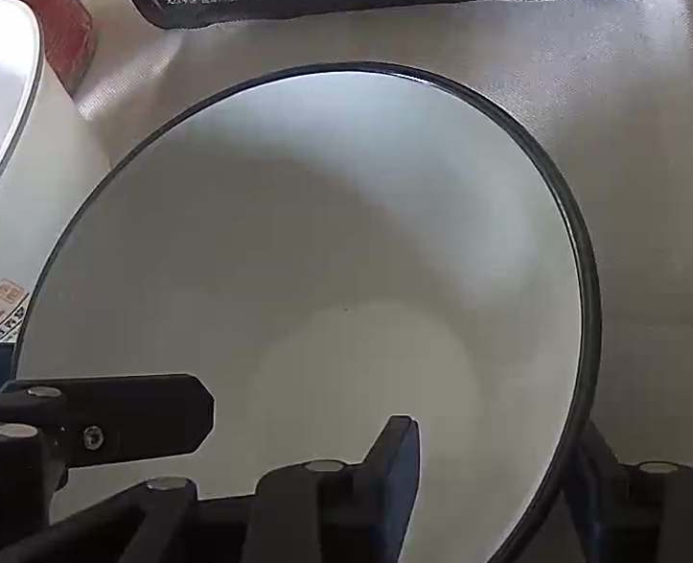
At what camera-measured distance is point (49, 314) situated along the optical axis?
0.529ft

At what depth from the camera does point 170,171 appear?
6.57 inches

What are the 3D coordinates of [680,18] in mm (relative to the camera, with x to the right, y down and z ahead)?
(120, -98, 230)

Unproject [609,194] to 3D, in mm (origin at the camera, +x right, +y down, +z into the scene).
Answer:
(81, -27, 209)

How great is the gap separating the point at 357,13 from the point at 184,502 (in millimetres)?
250

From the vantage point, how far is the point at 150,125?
0.310 meters

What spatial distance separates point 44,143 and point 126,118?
3.87 inches

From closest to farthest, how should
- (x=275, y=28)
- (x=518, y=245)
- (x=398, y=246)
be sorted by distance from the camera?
(x=518, y=245), (x=398, y=246), (x=275, y=28)

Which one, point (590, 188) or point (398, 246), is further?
point (590, 188)

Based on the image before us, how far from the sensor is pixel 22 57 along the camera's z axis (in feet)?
0.868

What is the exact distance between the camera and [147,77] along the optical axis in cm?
33.0

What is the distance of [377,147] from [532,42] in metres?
0.133

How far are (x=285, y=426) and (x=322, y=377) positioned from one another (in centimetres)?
1.7

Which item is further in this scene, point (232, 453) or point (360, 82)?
point (232, 453)

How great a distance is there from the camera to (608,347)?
188mm

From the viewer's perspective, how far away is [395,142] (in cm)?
14.6

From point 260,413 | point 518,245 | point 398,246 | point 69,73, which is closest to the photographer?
point 518,245

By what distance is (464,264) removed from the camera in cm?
14.4

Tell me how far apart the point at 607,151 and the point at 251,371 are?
0.130 metres

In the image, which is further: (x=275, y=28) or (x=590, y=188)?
(x=275, y=28)

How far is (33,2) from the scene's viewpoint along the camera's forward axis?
0.317 m

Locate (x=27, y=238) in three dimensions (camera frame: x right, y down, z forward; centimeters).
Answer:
(-11.2, -1.4, 23.2)

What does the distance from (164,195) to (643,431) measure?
0.446 ft
